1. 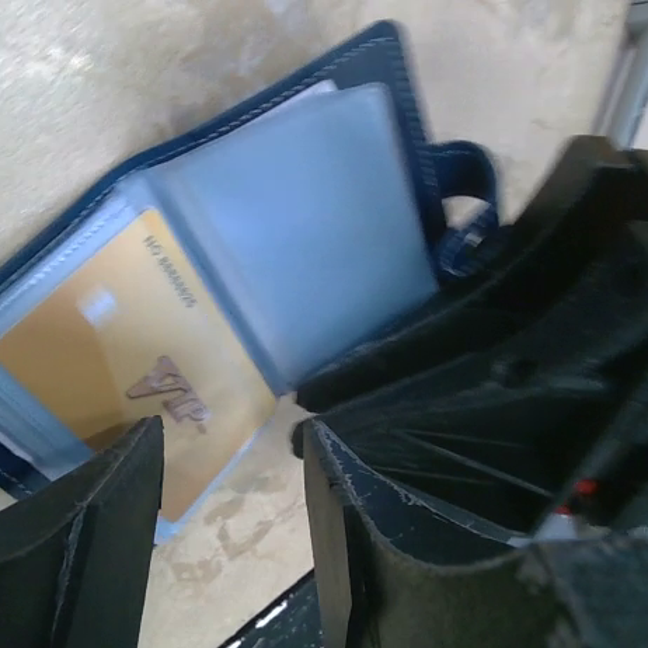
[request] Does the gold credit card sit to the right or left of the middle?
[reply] left
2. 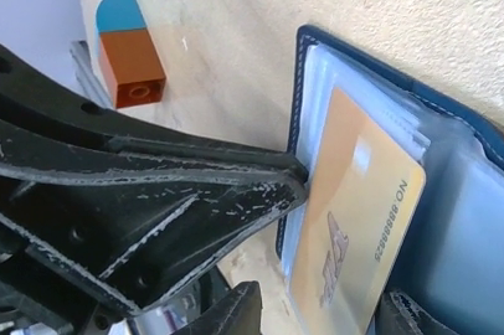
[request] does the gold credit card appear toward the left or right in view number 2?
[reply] right
